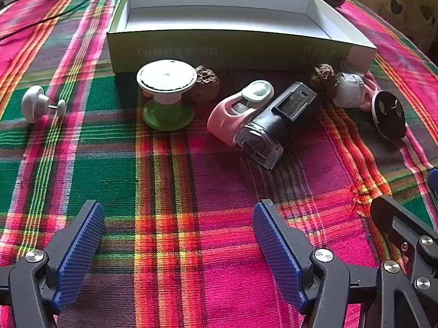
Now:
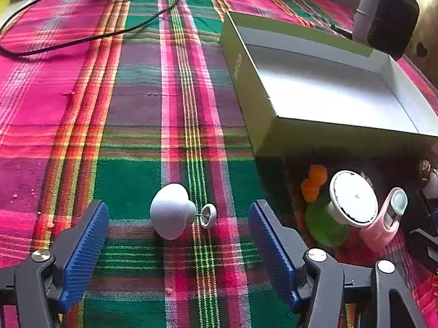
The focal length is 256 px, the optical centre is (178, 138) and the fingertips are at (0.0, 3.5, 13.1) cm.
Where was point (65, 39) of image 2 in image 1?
[18, 29]
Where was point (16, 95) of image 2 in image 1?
out of view
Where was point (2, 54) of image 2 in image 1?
out of view
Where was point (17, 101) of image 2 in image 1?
out of view
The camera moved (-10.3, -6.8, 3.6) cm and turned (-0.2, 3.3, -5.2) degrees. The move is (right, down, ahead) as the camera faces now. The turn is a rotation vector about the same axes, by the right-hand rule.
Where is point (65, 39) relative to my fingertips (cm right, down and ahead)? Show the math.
In image 1: (18, 29)
Lens distortion: too large to triangulate
Depth ≈ 22.3 cm
Right of the camera ≈ -11.2 cm
Down from the camera ≈ -9.9 cm
From the fingertips = (right, down, depth) − fingertips = (-11.2, -9.9, 22.3) − (0.0, 3.5, 13.1) = (-11.2, -13.4, 9.2) cm
Would closing now pinch that exact spot? no
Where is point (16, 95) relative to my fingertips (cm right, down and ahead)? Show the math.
In image 1: out of view, so can't triangulate
Depth ≈ 16.9 cm
Right of the camera ≈ -12.7 cm
Down from the camera ≈ -3.4 cm
From the fingertips = (right, down, depth) − fingertips = (-12.7, -3.4, 16.9) − (0.0, 3.5, 13.1) = (-12.7, -6.9, 3.8) cm
Would closing now pinch that exact spot? no
